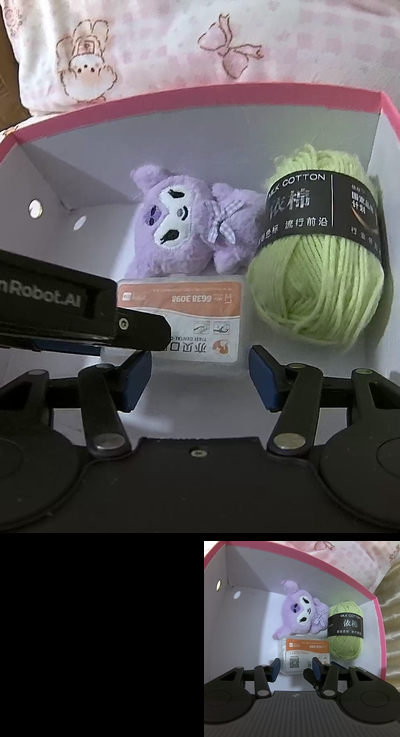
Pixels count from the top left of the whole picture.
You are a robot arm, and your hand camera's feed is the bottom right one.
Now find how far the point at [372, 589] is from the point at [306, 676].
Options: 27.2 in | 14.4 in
14.4 in

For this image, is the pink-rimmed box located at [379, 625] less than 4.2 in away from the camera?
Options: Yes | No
No

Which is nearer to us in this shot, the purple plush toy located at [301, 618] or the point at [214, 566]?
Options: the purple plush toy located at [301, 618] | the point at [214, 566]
the point at [214, 566]

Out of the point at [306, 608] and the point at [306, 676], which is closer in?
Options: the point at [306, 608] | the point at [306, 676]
the point at [306, 676]

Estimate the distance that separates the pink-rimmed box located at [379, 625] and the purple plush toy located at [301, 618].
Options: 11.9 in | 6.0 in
6.0 in

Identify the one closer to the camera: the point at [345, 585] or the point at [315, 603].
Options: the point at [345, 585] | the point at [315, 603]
the point at [345, 585]

